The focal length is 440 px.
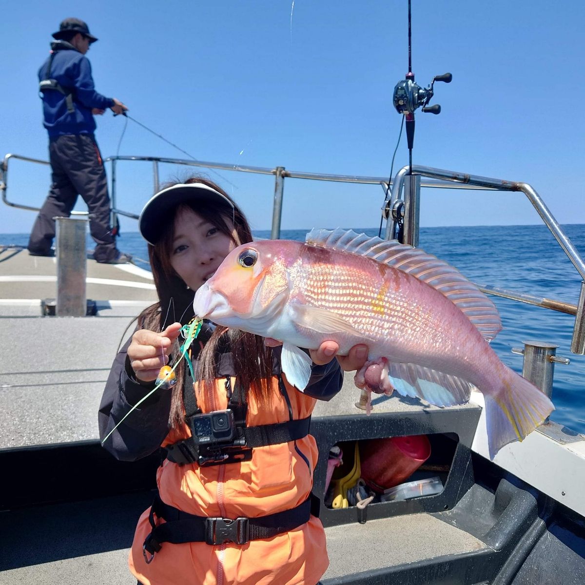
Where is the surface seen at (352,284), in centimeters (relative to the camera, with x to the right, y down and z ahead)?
(17, -2, 128)

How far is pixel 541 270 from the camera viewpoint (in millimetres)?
11562

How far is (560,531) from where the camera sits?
2.31 meters

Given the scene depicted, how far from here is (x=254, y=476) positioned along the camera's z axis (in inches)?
56.2

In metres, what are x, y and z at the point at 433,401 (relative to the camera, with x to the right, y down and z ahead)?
(0.46, 0.36, 1.45)

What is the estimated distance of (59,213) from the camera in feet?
17.4

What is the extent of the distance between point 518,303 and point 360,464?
761 centimetres

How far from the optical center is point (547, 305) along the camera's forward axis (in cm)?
215

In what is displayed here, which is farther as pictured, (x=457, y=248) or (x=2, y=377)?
(x=457, y=248)

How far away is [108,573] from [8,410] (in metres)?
1.02

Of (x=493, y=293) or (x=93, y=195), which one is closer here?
(x=493, y=293)

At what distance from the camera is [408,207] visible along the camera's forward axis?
2377 millimetres

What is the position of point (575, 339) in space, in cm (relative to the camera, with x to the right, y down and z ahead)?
(135, 22, 212)

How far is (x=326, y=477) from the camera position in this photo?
7.55ft

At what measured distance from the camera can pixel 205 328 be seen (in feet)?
5.51

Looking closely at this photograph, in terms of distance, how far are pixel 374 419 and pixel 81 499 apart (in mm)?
2088

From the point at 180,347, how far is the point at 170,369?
0.26 metres

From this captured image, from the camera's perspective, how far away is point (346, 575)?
6.71 ft

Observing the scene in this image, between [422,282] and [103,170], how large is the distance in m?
4.86

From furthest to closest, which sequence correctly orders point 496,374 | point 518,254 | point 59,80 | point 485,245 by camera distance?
point 485,245 → point 518,254 → point 59,80 → point 496,374

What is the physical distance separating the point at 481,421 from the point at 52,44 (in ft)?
17.6

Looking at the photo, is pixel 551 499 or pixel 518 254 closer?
pixel 551 499

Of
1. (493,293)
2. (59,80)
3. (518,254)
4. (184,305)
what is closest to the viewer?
(184,305)
